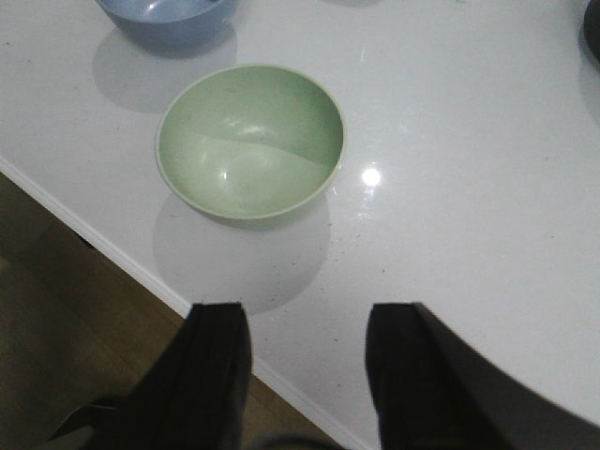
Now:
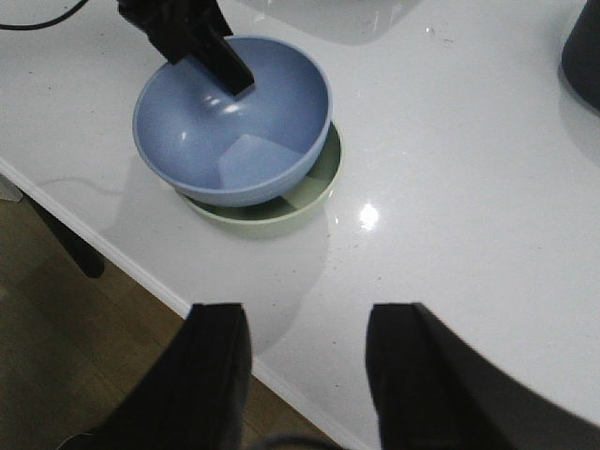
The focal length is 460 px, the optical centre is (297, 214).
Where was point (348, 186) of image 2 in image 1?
[350, 169]
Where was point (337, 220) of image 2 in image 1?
[338, 208]
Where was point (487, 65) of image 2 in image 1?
[501, 31]
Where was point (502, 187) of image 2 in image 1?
[515, 168]
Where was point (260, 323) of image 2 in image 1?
[257, 320]
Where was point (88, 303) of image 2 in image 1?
[90, 275]
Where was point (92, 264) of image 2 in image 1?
hidden
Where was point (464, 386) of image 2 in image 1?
on the gripper
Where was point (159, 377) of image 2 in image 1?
on the gripper
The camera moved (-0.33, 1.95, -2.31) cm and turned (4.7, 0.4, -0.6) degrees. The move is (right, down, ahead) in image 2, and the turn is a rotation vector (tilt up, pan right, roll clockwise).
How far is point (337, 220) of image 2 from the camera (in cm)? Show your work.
Match in image 1: (338, 208)
Lens distortion: small
Corrected for the turn = (338, 208) rotated by (-4.7, -0.4, 0.6) degrees = (335, 246)
Disparity in y = 246 - 220 = 26 px
Pixels from centre = 246 - 214 = 32 px
Depth = (focal length * move down - pixels from centre * move ahead) / disparity = (460 * 1.95 - 32 * (-2.31)) / 26 = (897 - (-73.92)) / 26 = 970.92 / 26 = 37.3 cm
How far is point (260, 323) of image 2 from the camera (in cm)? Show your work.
Match in image 1: (257, 320)
Lens distortion: small
Corrected for the turn = (257, 320) rotated by (-4.7, -0.4, 0.6) degrees = (251, 360)
Disparity in y = 360 - 323 = 37 px
Pixels from centre = 360 - 214 = 146 px
Depth = (focal length * move down - pixels from centre * move ahead) / disparity = (460 * 1.95 - 146 * (-2.31)) / 37 = (897 - (-337.26)) / 37 = 1234.26 / 37 = 33.4 cm
